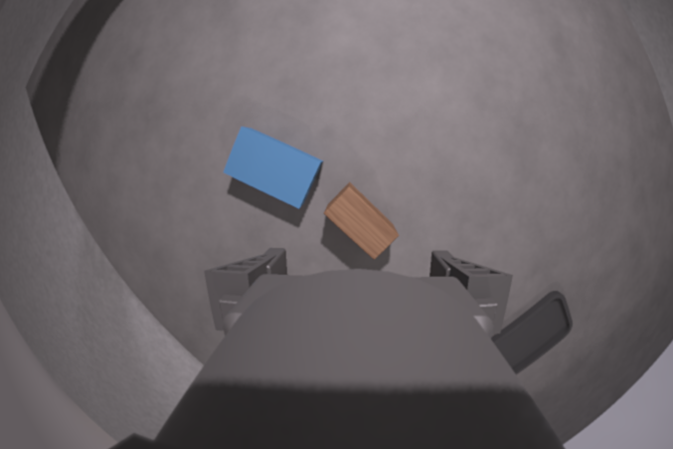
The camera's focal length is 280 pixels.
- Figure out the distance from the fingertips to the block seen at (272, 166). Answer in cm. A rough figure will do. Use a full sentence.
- Measured at the fingertips, my distance to the block seen at (272, 166) is 16 cm.
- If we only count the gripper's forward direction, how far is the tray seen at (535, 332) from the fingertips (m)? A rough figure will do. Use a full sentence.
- Only counting the approach direction, the tray seen at (535, 332) is forward of the fingertip plane by 0.17 m.
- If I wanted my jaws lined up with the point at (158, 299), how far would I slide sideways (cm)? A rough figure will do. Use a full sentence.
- Measured sideways from the fingers, the position of the point at (158, 299) is 29 cm left.
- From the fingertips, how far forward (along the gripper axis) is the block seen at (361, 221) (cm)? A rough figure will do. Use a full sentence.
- The gripper's remaining advance to be level with the block seen at (361, 221) is 11 cm.
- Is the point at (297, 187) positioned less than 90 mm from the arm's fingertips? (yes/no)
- No.
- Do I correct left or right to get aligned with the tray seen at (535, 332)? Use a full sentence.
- The side of the gripper that the tray seen at (535, 332) is on is the right.
